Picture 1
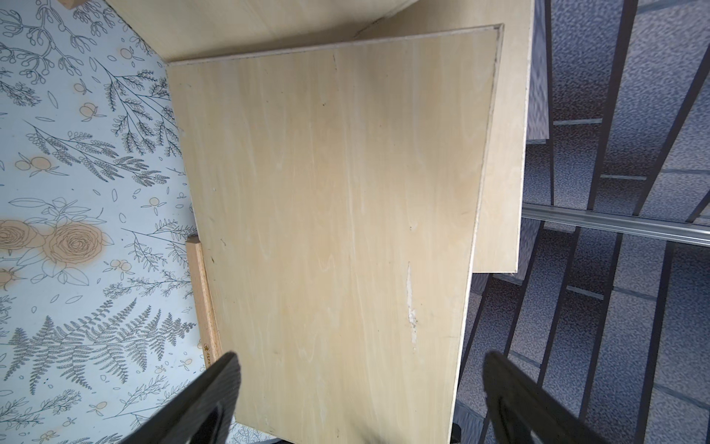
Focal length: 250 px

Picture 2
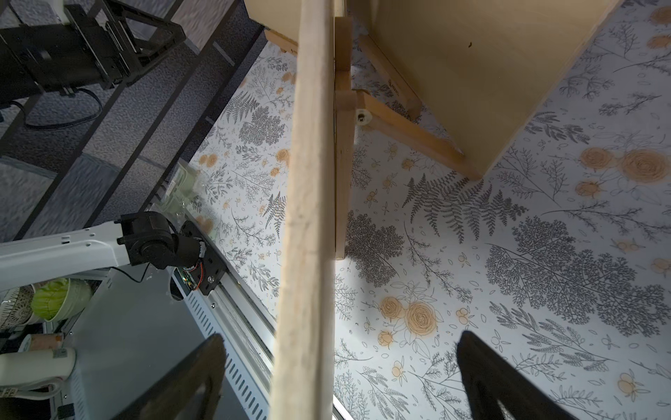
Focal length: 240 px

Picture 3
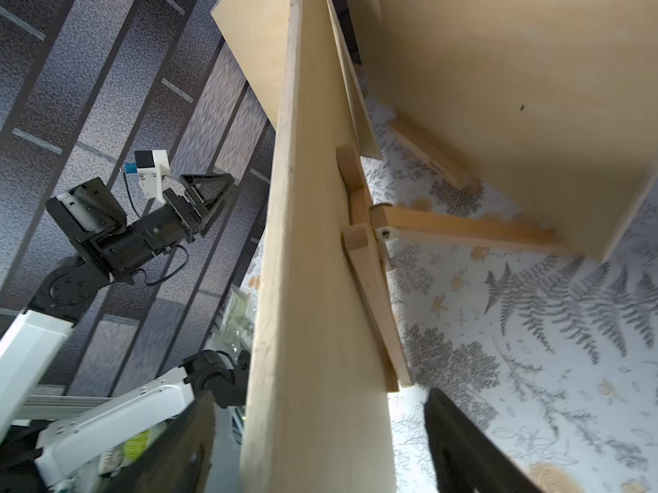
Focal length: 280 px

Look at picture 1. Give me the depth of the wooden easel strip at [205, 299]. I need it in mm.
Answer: about 317 mm
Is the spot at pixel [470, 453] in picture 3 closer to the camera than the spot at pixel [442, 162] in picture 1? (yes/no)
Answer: yes
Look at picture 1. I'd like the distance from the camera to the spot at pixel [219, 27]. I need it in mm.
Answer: about 215 mm
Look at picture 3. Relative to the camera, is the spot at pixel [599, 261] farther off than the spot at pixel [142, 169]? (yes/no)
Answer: no
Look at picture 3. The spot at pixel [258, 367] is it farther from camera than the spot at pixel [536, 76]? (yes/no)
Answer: no
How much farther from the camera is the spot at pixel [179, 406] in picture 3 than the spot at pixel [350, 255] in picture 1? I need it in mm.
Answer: 208 mm
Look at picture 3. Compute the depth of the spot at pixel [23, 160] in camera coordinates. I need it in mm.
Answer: about 505 mm
